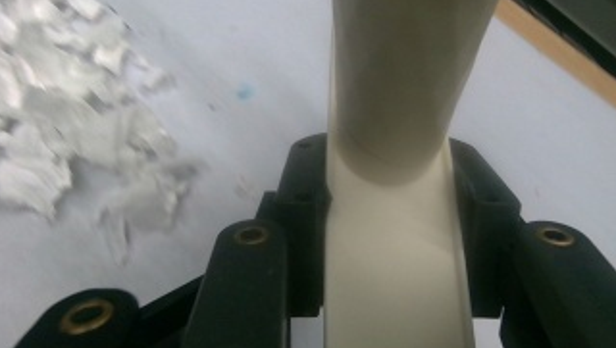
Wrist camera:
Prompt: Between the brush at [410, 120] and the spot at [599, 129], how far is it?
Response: Best guess: 349 millimetres.

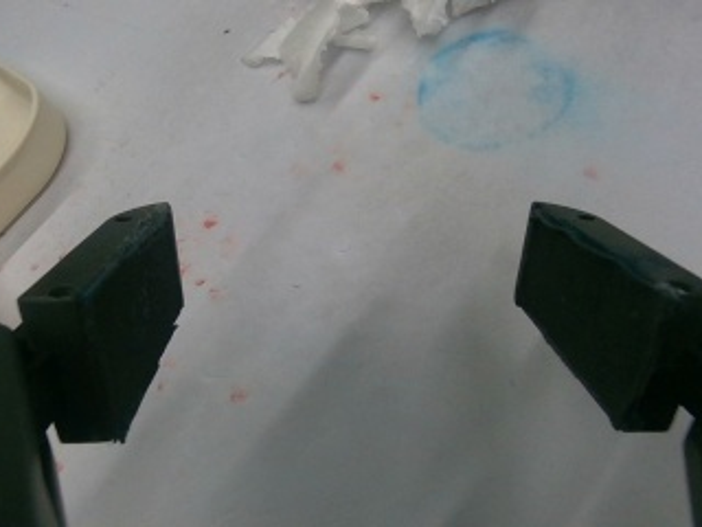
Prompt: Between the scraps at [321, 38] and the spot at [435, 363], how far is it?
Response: Best guess: 132 millimetres.

